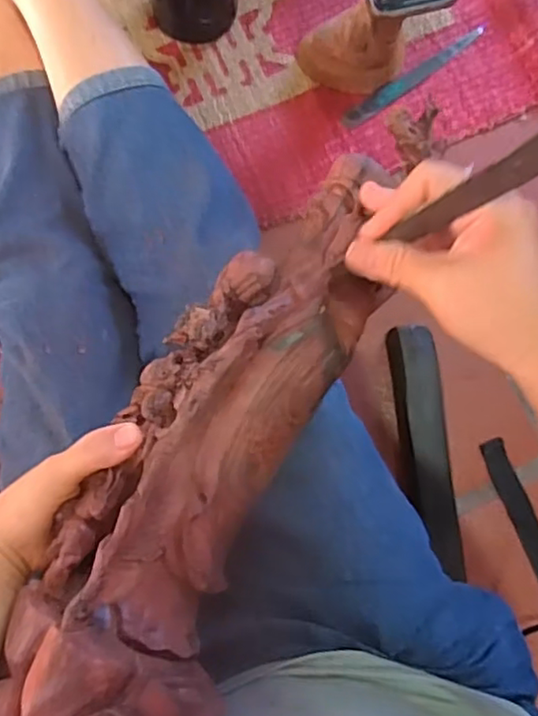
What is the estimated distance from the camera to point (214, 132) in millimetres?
688

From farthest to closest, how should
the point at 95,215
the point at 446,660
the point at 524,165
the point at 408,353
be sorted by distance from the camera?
the point at 408,353 > the point at 95,215 > the point at 446,660 > the point at 524,165

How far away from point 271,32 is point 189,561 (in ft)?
2.004

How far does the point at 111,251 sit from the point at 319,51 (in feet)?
1.192

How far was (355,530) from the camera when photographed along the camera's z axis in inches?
16.16

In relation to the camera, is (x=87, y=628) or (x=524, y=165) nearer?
(x=524, y=165)

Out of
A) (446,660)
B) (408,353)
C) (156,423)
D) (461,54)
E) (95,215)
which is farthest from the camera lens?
(461,54)

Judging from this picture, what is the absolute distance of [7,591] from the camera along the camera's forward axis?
0.352 m

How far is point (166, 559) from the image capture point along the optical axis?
0.343 metres

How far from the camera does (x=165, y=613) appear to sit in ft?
1.114

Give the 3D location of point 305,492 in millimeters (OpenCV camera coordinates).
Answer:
(24, 90, 417)

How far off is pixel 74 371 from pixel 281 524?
0.584 feet

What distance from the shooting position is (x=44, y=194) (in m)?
0.491

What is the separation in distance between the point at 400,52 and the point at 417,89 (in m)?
0.044

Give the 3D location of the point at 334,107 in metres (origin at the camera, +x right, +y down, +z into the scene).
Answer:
(0.072, -0.278, 0.696)

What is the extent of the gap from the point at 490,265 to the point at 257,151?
44.1cm

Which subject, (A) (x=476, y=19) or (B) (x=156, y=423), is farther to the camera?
(A) (x=476, y=19)

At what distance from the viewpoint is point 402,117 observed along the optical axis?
0.371 m

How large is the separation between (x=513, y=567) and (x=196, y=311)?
0.432m

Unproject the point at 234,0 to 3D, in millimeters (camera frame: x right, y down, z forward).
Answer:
(-39, -402, 700)

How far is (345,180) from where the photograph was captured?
392mm

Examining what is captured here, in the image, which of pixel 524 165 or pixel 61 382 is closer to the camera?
pixel 524 165

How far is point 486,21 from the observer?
71.6 cm
